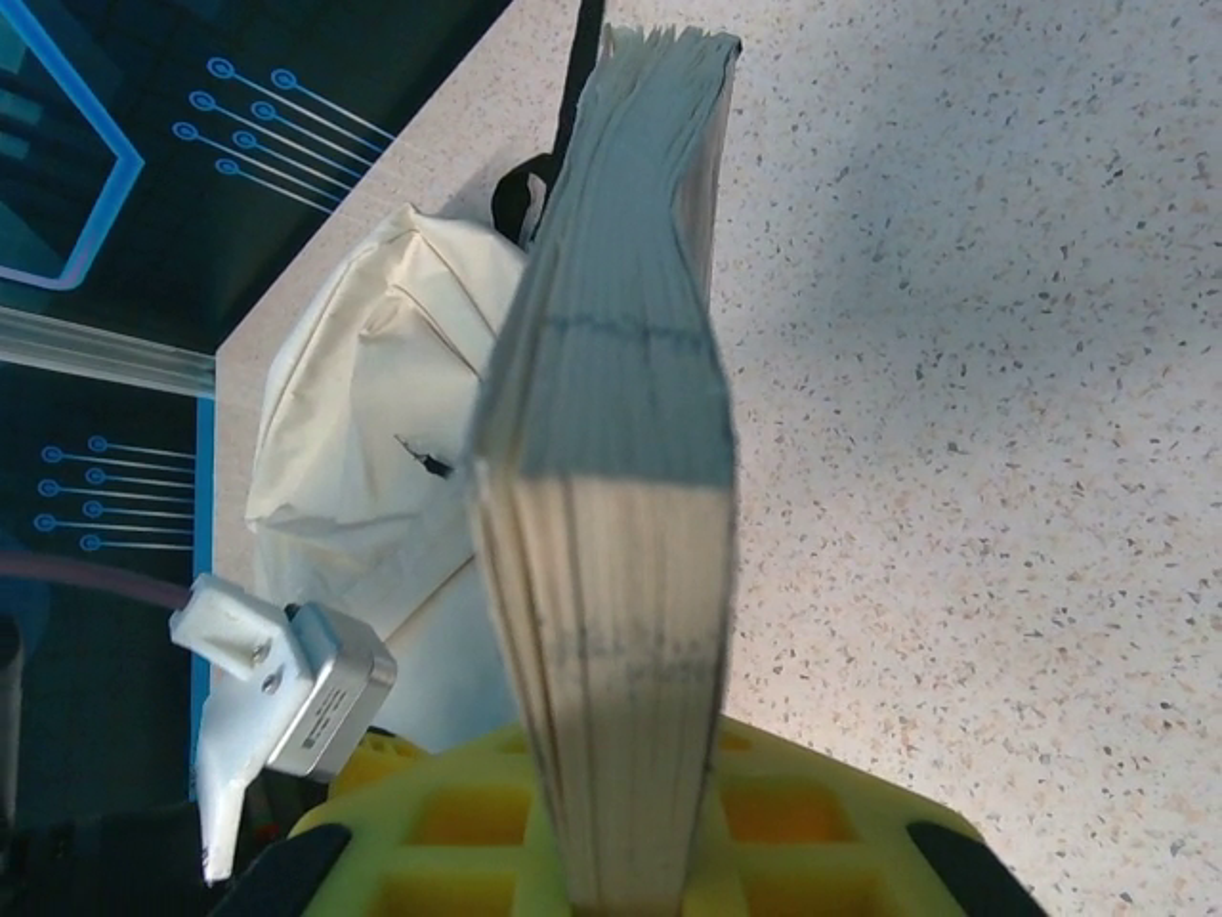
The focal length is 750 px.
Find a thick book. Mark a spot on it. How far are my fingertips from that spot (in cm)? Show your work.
Where the fingertips would meet: pixel (624, 744), depth ~ 9.3 cm
Thick book: pixel (604, 428), depth ~ 4.8 cm
Ahead = object depth - fingertip depth = 4.8 - 9.3 = -4.5 cm
Right of the fingertips ~ -0.2 cm
Down from the fingertips ~ -3.7 cm
Total distance = sqrt(ahead**2 + right**2 + down**2) = sqrt((-4.5)**2 + (-0.2)**2 + (-3.7)**2) = 5.8 cm
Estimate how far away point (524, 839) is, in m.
0.065
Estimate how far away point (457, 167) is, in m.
0.535
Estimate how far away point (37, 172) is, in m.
0.608
